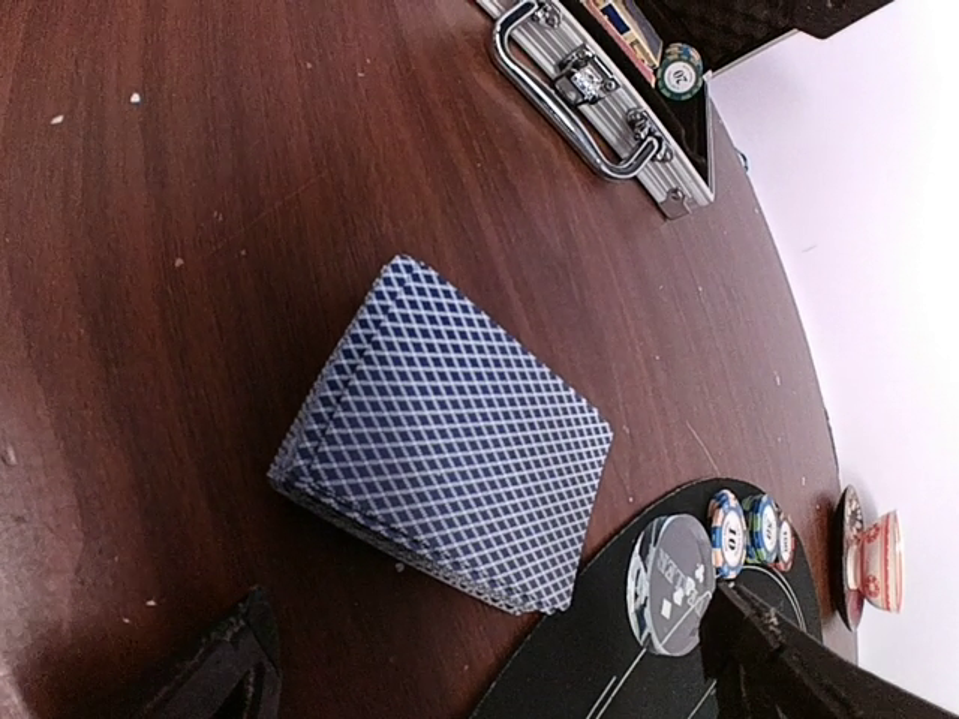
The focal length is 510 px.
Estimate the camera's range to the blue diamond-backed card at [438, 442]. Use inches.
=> Maybe 4.6 in.
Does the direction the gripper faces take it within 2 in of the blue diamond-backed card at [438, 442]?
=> Yes
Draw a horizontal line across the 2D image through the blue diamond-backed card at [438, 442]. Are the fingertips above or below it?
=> In the 2D image, the fingertips are below the blue diamond-backed card at [438, 442].
